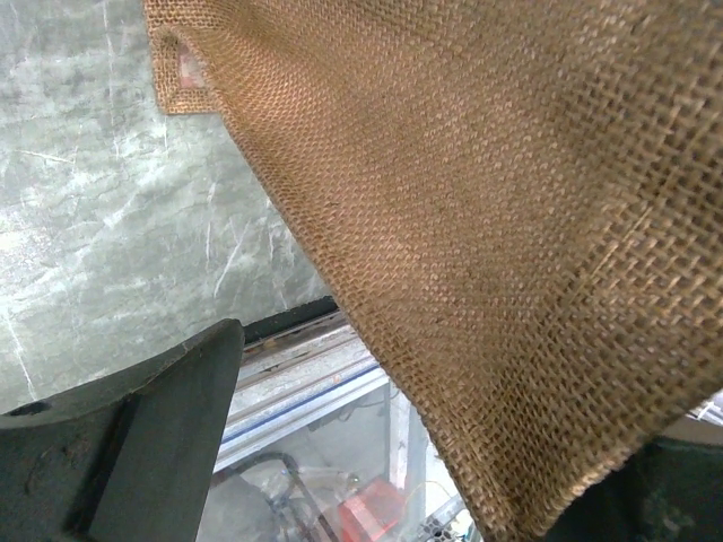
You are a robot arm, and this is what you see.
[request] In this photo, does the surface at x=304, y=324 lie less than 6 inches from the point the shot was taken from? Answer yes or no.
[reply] No
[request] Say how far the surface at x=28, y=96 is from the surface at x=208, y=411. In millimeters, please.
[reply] 159 millimeters
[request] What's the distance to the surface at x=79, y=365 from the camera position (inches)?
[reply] 9.6 inches
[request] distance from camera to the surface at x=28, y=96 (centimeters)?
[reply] 18.3 centimeters
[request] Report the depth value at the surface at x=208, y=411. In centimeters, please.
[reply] 12.3 centimeters
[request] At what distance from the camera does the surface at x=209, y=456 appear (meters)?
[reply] 0.125 meters
